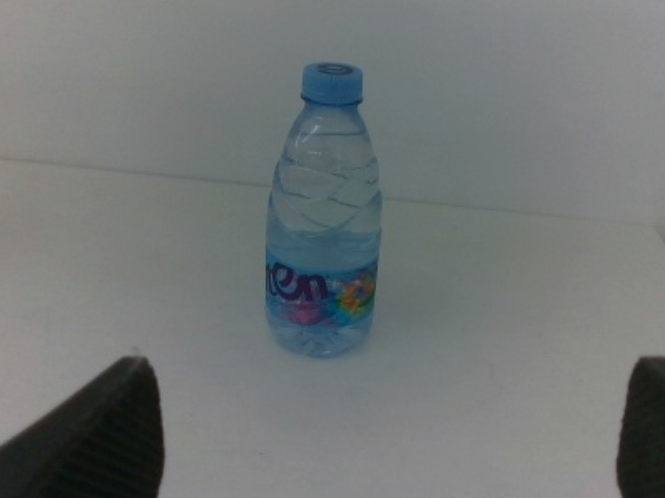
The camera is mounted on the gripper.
the bottle @ (324, 206) lateral displacement = Left: 2 cm
fingertips → the blue cap = 28 cm
